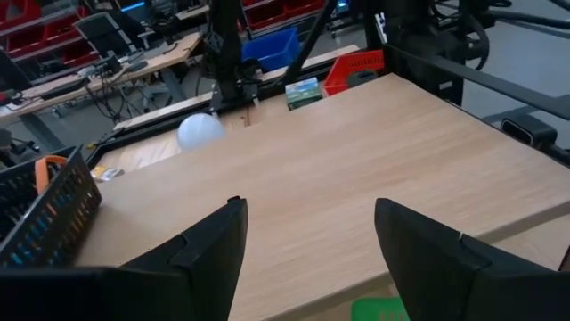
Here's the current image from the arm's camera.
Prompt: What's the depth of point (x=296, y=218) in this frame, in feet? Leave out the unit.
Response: 0.6

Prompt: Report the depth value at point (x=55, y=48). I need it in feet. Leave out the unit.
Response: 11.5

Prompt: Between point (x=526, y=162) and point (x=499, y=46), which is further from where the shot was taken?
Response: point (x=499, y=46)

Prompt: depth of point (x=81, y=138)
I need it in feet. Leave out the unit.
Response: 10.3

